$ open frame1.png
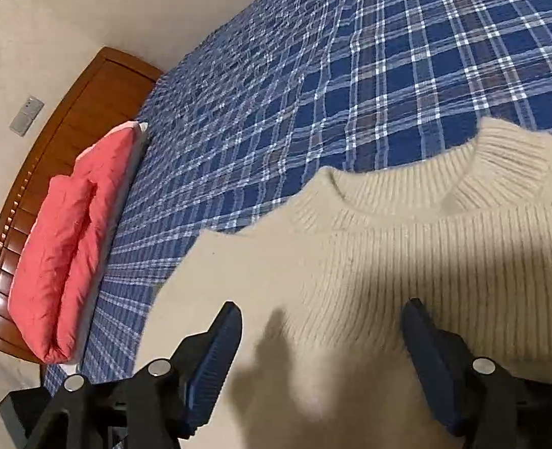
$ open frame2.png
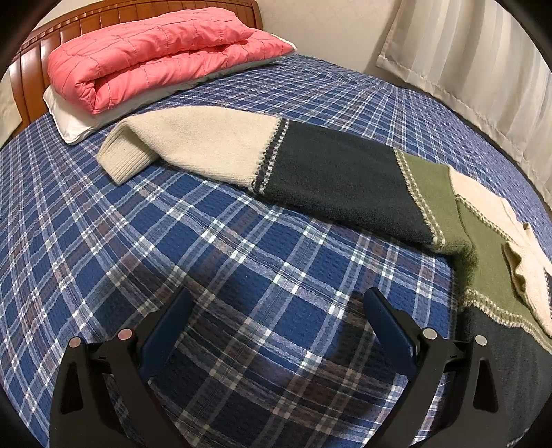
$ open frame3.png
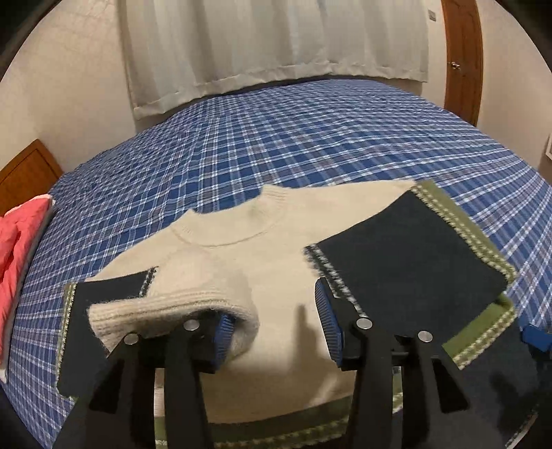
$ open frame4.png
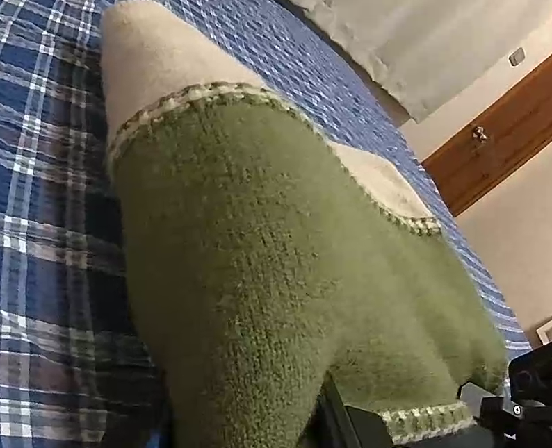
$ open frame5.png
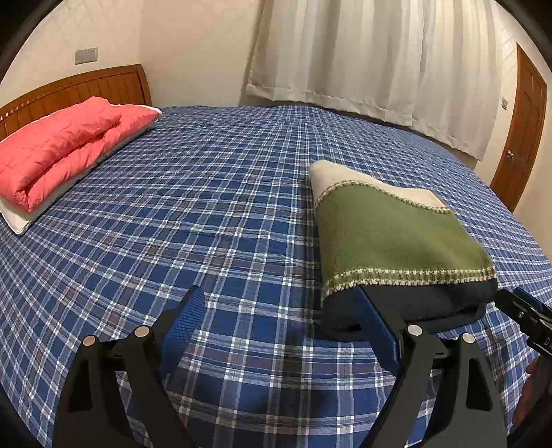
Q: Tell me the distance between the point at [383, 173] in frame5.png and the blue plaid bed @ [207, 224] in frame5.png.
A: 16.9 inches.
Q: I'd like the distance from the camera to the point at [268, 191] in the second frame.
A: 5.7 inches.
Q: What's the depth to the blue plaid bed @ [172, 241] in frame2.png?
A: 4.8 inches.
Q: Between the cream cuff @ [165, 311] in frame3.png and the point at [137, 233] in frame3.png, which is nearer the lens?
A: The cream cuff @ [165, 311] in frame3.png.
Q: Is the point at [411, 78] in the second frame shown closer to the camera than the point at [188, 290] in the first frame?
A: No.
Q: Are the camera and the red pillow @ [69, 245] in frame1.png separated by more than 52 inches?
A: No.
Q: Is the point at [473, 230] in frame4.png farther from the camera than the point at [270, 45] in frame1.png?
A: Yes.
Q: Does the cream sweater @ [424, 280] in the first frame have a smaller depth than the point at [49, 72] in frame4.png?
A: Yes.
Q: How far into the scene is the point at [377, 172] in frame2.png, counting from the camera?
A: 6.9 inches.
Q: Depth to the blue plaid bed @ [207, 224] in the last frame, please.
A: 11.0 inches.
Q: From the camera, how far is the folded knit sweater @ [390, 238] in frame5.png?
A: 7.5 inches.
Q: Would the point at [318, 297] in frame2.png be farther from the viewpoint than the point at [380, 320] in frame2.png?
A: Yes.
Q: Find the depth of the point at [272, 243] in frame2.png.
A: 5.2 inches.
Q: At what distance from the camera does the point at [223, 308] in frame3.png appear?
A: 3.6 inches.
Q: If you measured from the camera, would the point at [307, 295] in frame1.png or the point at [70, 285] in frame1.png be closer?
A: The point at [307, 295] in frame1.png.
